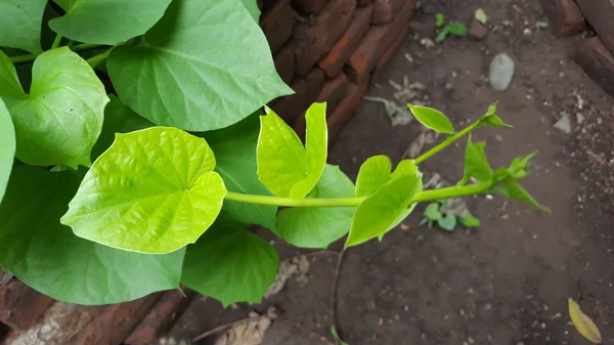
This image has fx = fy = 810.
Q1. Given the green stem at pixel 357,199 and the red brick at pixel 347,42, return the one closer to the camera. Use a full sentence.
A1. Weighing the green stem at pixel 357,199 against the red brick at pixel 347,42 for camera distance, the nearer is the green stem.

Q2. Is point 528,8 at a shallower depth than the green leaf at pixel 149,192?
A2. no

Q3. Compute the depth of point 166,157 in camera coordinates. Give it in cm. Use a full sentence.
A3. Seen from the camera, point 166,157 lies at a depth of 54.7cm.

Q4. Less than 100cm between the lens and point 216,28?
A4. yes

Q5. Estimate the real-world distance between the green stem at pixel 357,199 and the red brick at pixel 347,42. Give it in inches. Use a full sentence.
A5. A straight line from the green stem at pixel 357,199 to the red brick at pixel 347,42 would be 28.5in long.

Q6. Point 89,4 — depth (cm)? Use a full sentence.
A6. In camera coordinates, point 89,4 has a depth of 62.4cm.

